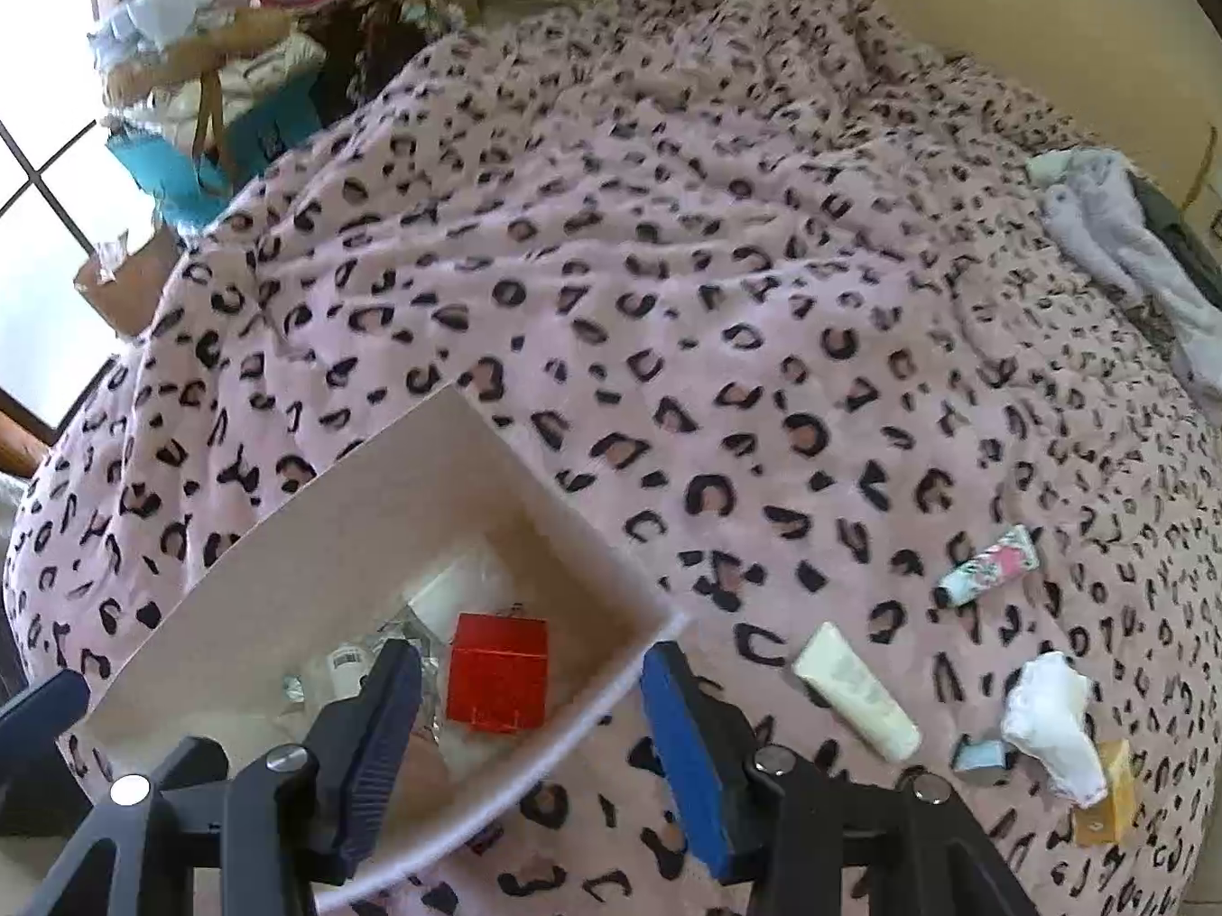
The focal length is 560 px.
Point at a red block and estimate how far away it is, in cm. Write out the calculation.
Pixel: (495, 673)
Edge pixels: (445, 669), (548, 672)
Size in the image = √((548 - 445)² + (672 - 669)²) = 103 px
Real size ≈ 5.3 cm
Depth = focal length × real size / size in the image = 560 × 5.3 / 103 = 28.8 cm
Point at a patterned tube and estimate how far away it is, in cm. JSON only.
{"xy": [989, 566], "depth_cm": 31.1}
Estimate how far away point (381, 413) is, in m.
0.390
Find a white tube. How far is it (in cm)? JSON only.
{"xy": [855, 690], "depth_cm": 28.5}
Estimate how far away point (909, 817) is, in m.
0.057
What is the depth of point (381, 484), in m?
0.189
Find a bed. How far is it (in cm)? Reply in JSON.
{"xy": [720, 287], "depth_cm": 43.1}
